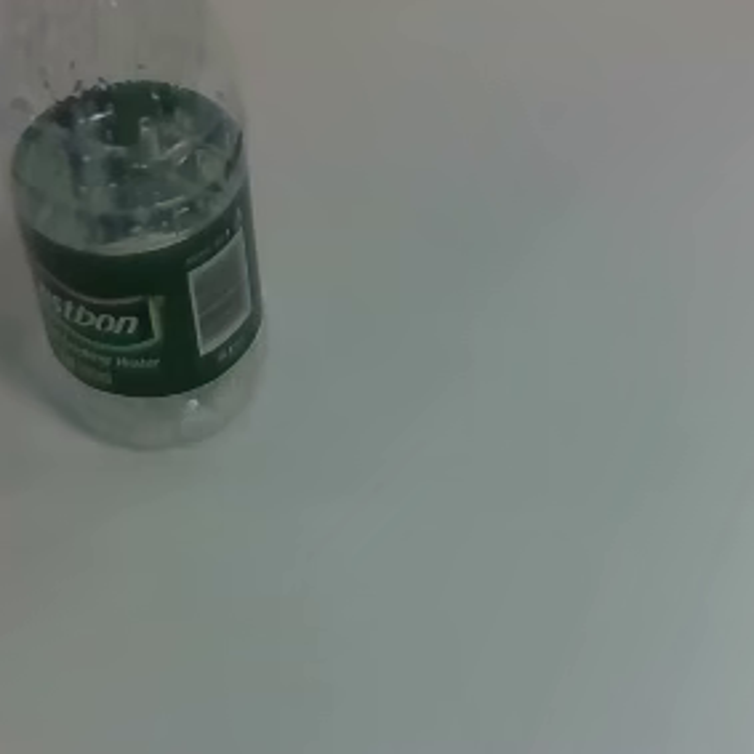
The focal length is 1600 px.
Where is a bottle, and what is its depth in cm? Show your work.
Position in the image: (107, 81)
Edges: (11, 184), (242, 131)
Size in the image = √((242 − 11)² + (184 − 131)²) = 237 px
Real size ≈ 5.6 cm
Depth = focal length × real size ÷ size in the image = 1600 × 5.6 ÷ 237 = 37.8 cm
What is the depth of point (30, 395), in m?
0.460
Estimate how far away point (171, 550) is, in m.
0.428
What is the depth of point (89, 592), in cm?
42.0
